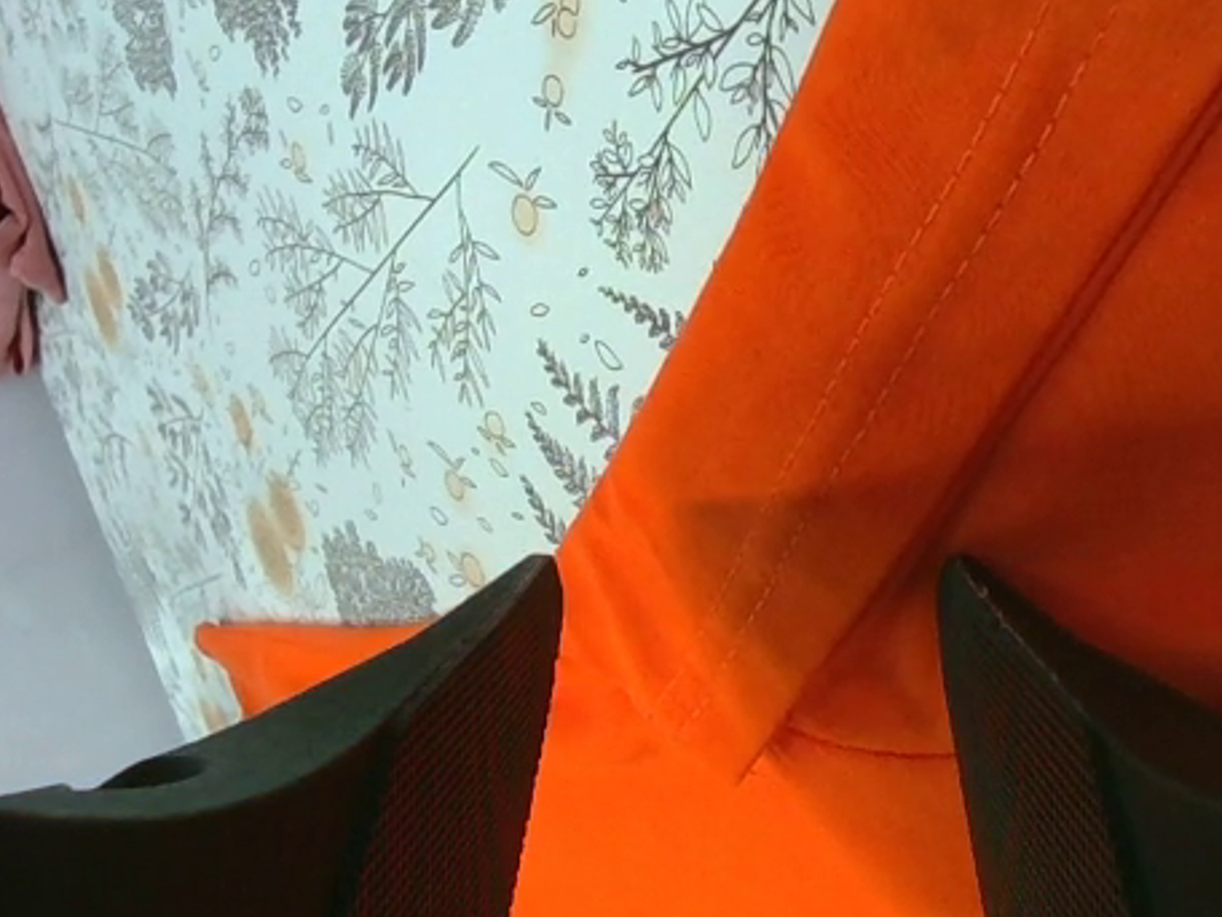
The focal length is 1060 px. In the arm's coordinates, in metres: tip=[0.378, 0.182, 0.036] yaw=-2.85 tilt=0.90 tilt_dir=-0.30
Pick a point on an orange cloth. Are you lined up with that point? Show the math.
Orange cloth: pixel (1169, 325)
Where the gripper would land if lowered straight down: (819, 546)
Offset right in the image ≈ 0.044 m
Offset up in the image ≈ 0.043 m
Image right, in the arm's axes = (cos(yaw), sin(yaw)) = (cos(-2.85), sin(-2.85)) = (-0.958, -0.287)
Image up, in the arm's axes = (-sin(yaw), cos(yaw)) = (0.287, -0.958)
Move = offset right * image right + offset up * image up = 0.044 * (-0.958, -0.287) + 0.043 * (0.287, -0.958) = (-0.030, -0.054) m
New position = tip + move = (0.378, 0.182) + (-0.030, -0.054) = (0.348, 0.128) m
Distance to move = sqrt((-0.030)^2 + (-0.054)^2) = 0.062 m
Lined up (within 0.02 m)? 0.062 >= 0.02, so no
